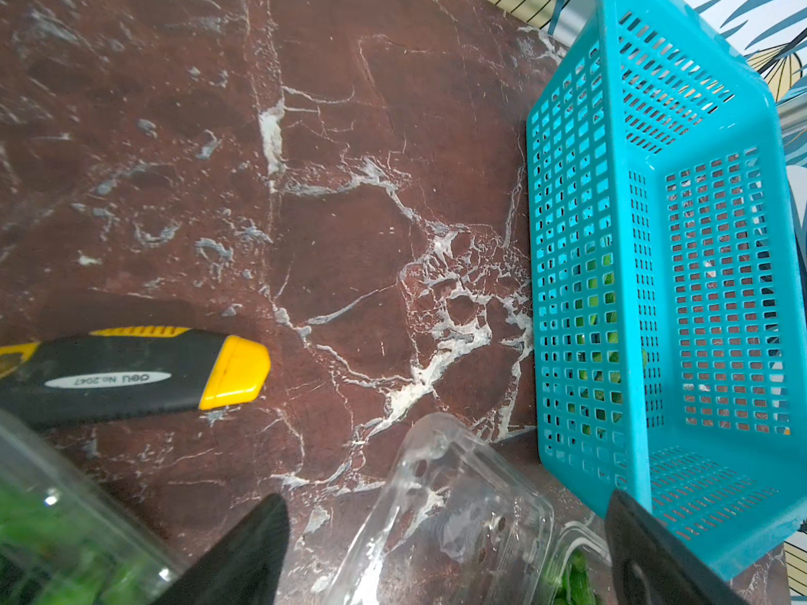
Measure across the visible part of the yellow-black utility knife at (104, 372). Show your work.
Real size ≈ 3.4 cm
Endpoints: (100, 330), (110, 419)
Size in the image = √((110 − 100)² + (419 − 330)²) = 90 px
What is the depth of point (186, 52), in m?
0.19
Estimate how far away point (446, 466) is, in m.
0.24
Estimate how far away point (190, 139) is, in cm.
18.3
